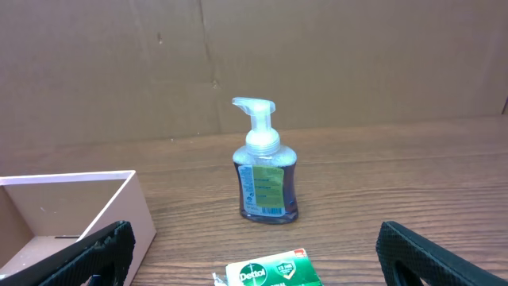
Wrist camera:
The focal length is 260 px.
1. Forward distance along the gripper's pointing direction, fingertips to the bottle @ (263,159)? A rough figure will do. Say it as you would aloud.
twenty centimetres
